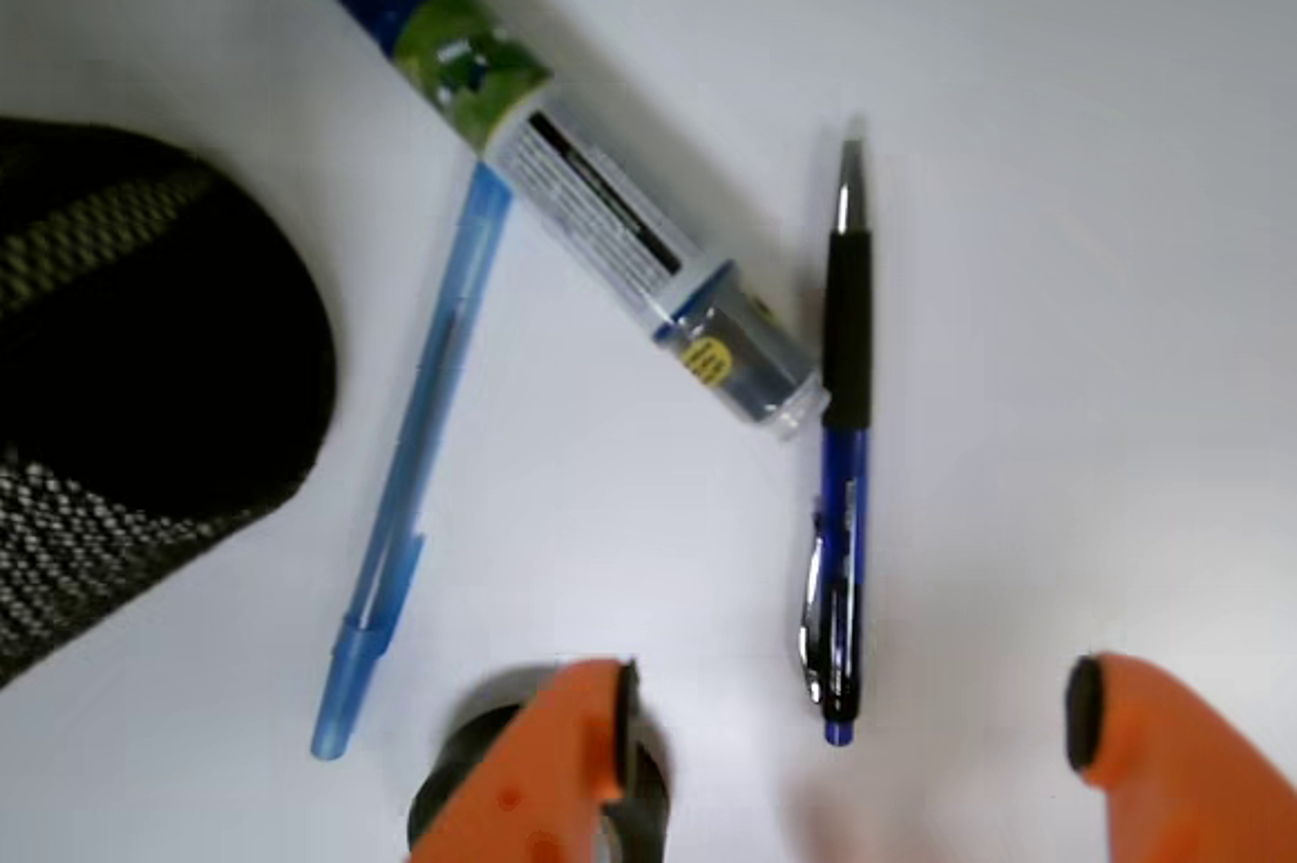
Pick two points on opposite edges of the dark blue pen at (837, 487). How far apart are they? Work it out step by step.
Actual span ≈ 13.4 cm
Edge pixels: (827, 740), (851, 135)
Span in pixels = √((851 − 827)² + (740 − 135)²) = 605 px
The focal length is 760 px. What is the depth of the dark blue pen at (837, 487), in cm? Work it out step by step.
Depth = focal length × actual span / span in pixels = 760 × 13.4 / 605 = 16.8 cm
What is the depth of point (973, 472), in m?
0.170
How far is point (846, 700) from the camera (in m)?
0.180
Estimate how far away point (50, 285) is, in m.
0.117
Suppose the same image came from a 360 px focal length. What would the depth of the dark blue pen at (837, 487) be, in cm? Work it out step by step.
Depth = focal length × actual span / span in pixels = 360 × 13.4 / 605 = 8.0 cm
